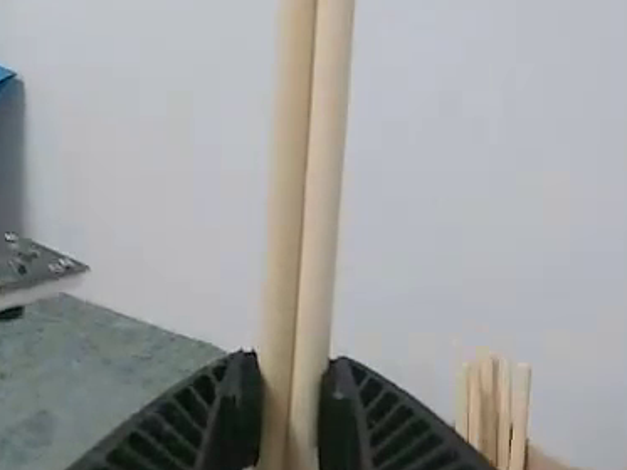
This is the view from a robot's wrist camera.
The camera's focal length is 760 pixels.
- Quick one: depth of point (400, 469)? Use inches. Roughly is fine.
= 4
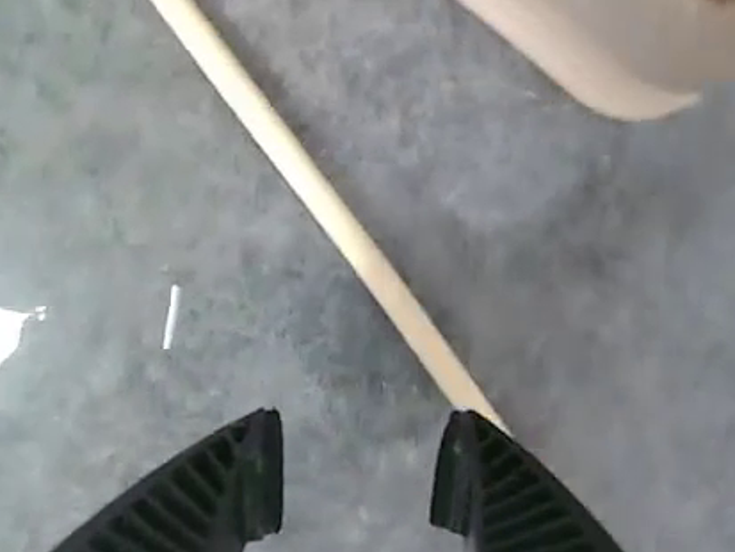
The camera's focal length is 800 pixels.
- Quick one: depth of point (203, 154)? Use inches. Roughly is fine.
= 6
